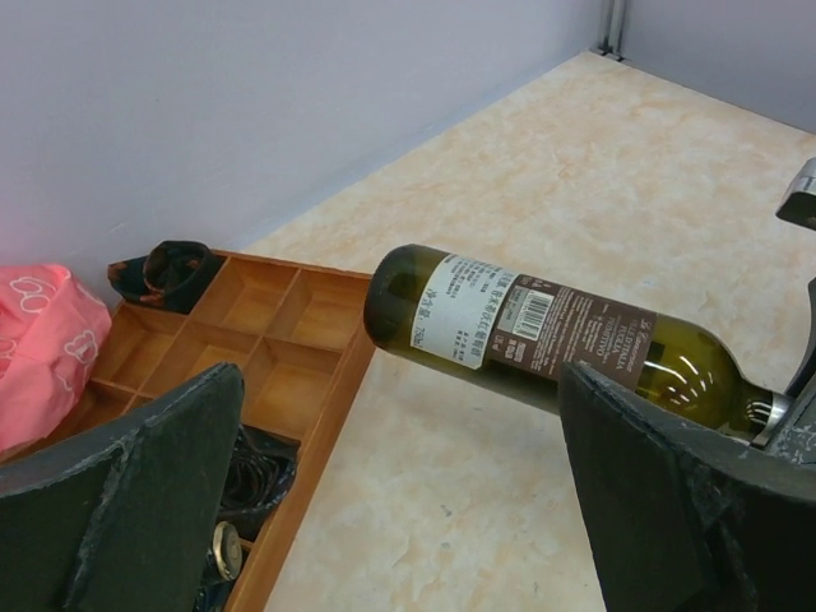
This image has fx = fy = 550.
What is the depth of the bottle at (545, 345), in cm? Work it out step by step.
Real size ≈ 22.9 cm
Opposite edges: (367, 293), (782, 414)
Apparent size = √((782 - 367)² + (414 - 293)²) = 432 px
Depth = focal length · real size / apparent size = 550 · 22.9 / 432 = 29.2 cm
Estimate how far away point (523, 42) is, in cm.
75.8
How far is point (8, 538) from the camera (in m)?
0.06
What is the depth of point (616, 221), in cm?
58.7
